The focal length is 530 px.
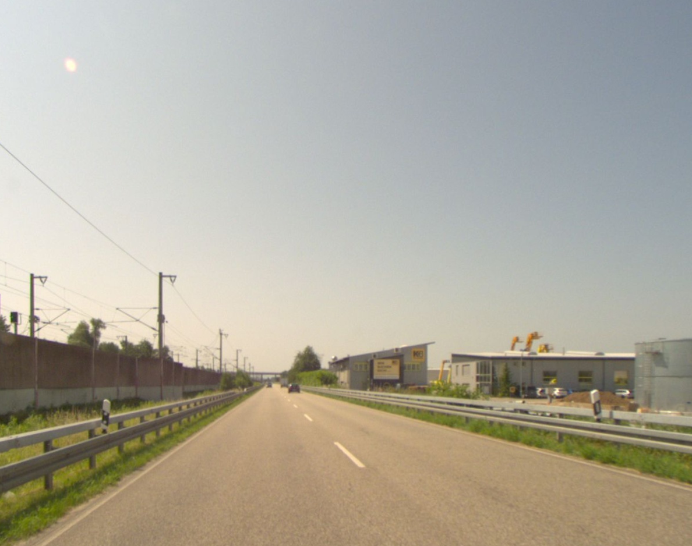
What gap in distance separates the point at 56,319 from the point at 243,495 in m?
47.5

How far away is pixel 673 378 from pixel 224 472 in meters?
58.3

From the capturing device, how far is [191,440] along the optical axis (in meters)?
14.6

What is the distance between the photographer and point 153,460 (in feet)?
33.8

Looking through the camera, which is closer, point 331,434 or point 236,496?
point 236,496

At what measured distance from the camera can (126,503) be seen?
6.70 m

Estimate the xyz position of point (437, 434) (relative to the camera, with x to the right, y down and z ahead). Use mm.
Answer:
(2636, 4815, 15754)

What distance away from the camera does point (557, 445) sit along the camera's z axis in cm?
1390

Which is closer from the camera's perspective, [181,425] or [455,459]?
[455,459]

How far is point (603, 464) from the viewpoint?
31.2 feet

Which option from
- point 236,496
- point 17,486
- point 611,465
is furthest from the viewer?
point 611,465

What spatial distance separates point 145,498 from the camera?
700cm

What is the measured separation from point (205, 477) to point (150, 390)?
3311 cm

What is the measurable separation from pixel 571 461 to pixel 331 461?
15.4 ft

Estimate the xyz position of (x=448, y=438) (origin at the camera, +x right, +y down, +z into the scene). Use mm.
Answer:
(2769, 4639, 14862)

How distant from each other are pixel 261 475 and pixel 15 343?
15630 millimetres

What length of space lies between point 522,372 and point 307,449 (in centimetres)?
7605

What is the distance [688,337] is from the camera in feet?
184

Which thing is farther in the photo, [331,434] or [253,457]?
[331,434]

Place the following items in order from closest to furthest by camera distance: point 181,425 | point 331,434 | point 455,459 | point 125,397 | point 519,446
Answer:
point 455,459 < point 519,446 < point 331,434 < point 181,425 < point 125,397

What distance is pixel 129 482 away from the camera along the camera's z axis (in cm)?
818

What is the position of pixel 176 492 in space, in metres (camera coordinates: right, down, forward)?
(-2.66, 3.36, 7.50)

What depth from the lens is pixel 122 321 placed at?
157 feet
